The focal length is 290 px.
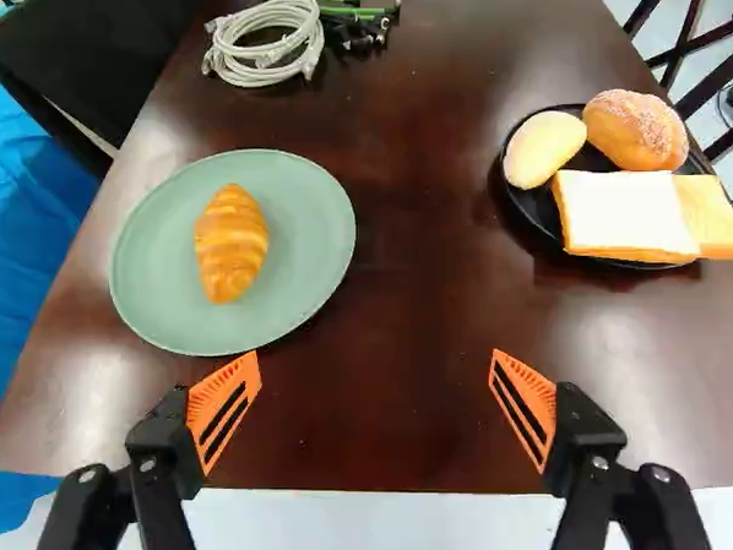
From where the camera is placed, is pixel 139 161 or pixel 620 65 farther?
pixel 620 65

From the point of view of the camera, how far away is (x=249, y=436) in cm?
23.9

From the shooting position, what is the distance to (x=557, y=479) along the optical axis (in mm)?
108

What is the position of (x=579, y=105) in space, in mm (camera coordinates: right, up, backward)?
(288, 229, -403)

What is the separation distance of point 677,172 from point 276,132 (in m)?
0.504

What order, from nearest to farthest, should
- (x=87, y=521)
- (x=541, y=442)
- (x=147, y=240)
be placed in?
(x=87, y=521), (x=541, y=442), (x=147, y=240)

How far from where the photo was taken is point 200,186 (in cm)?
36.2

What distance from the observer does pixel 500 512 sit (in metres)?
0.208

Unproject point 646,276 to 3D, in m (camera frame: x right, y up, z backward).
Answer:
(0.294, -0.001, -0.298)

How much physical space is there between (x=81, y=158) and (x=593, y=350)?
79.1 centimetres

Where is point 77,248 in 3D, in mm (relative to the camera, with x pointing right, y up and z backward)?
(-330, 30, -338)

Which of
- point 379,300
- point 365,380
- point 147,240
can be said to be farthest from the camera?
point 147,240

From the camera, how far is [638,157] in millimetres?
314

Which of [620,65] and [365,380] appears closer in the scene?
[365,380]

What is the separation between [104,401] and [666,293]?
55.2 centimetres

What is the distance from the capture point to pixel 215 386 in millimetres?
139

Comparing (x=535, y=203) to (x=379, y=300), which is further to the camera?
(x=535, y=203)

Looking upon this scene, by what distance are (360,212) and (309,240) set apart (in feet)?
0.233

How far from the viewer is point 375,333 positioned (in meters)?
0.278

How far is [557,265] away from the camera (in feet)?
1.011

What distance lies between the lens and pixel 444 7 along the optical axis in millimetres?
567

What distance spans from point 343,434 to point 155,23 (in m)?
0.644

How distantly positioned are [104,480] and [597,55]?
0.748 m
